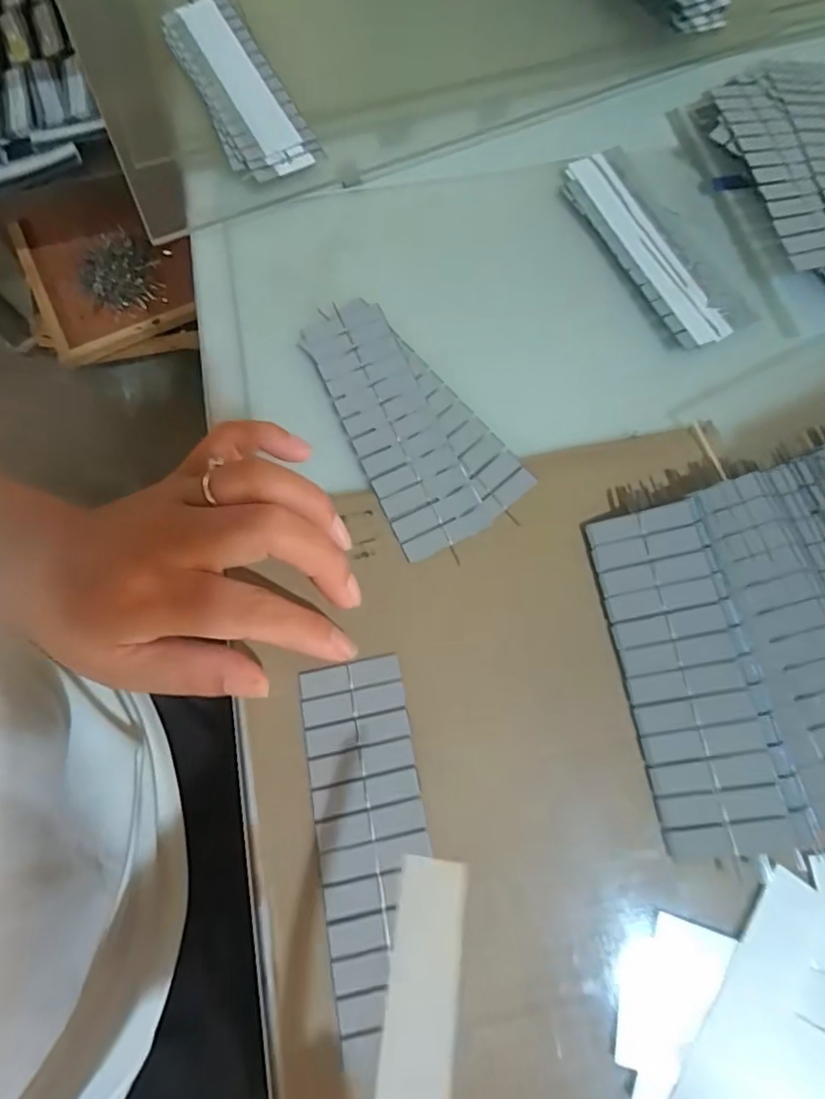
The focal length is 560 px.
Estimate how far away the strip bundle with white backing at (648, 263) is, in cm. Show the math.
Edges: (573, 161), (712, 344)
Real size ≈ 12.0 cm
Size in the image = √((712 - 573)² + (344 - 161)²) = 230 px
Distance = focal length × real size / size in the image = 560 × 12.0 / 230 = 29.2 cm
